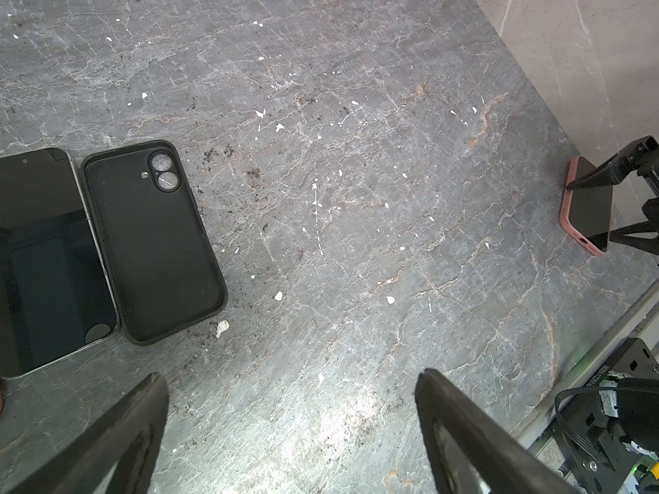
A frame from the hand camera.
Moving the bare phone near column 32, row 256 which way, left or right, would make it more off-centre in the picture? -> Left.
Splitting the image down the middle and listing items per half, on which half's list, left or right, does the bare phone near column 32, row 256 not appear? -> Right.
